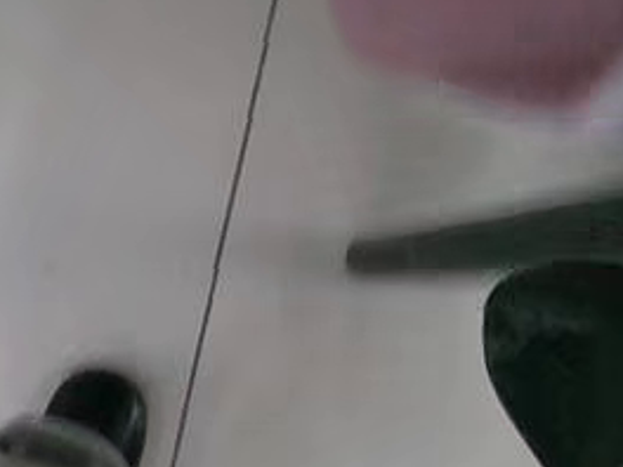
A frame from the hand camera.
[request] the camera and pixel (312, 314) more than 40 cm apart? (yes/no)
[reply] Yes
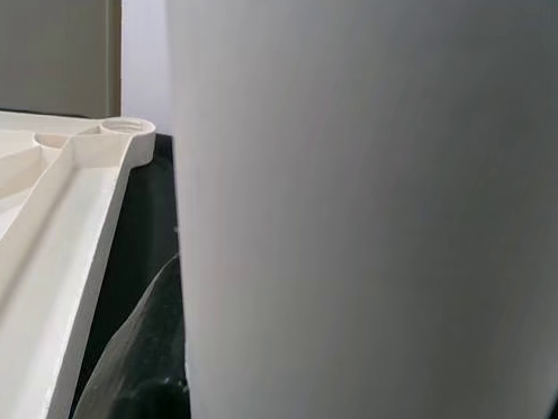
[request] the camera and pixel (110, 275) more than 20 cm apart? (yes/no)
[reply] Yes
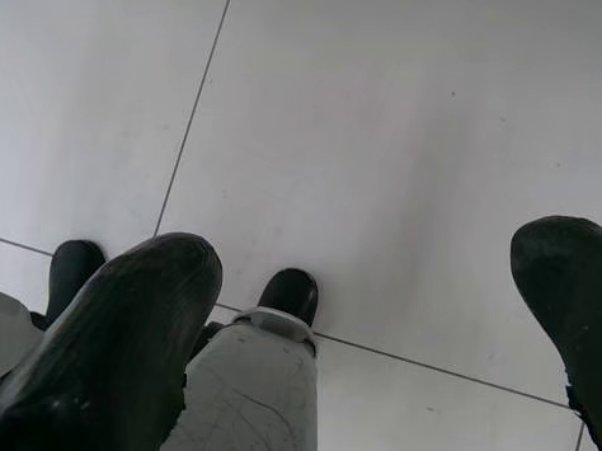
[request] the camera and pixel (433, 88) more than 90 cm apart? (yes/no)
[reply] No
